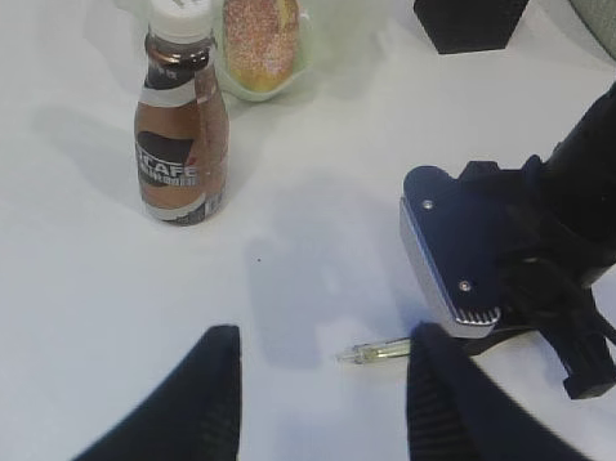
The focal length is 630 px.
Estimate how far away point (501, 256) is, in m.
0.301
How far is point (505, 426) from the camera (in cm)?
8.2
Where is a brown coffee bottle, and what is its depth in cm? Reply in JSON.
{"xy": [182, 134], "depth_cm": 36.4}
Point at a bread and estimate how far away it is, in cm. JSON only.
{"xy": [259, 10], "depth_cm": 48.8}
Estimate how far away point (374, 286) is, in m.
0.428
